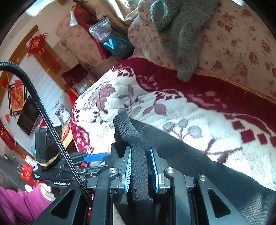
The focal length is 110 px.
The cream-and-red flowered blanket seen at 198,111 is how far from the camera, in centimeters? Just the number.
19.4
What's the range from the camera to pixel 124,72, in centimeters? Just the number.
45.4
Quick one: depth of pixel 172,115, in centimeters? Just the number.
22.7
